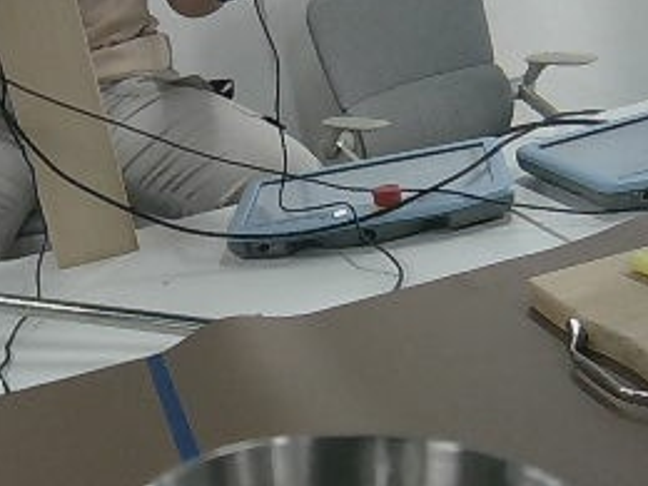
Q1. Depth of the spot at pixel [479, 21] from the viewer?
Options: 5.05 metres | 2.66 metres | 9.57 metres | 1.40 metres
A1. 2.66 metres

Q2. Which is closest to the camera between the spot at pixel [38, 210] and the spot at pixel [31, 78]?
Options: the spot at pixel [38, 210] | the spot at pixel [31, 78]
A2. the spot at pixel [31, 78]

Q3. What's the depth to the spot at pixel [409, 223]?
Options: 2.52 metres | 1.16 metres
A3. 1.16 metres

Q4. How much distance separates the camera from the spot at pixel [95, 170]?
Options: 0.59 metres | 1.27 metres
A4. 1.27 metres

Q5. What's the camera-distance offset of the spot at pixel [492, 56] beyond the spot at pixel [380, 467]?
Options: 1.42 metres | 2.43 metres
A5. 2.43 metres

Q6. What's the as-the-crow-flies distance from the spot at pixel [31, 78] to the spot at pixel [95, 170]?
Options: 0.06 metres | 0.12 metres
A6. 0.12 metres

